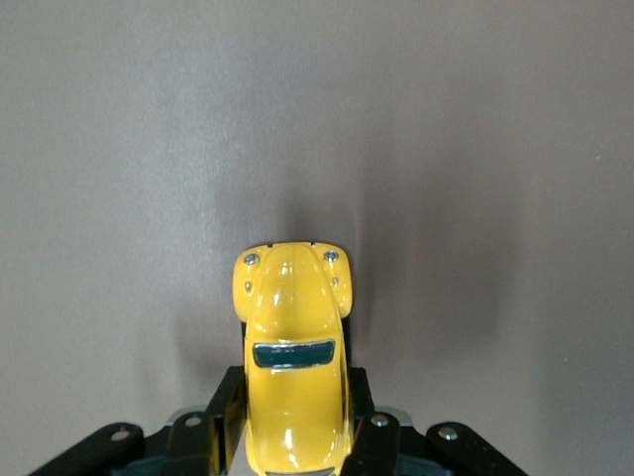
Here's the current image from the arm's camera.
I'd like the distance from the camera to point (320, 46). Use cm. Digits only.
15.7
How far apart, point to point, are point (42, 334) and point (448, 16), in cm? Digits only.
21.9
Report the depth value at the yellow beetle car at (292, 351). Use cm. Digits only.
13.5
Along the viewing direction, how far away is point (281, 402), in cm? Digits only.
13.4
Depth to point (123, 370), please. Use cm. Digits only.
16.8
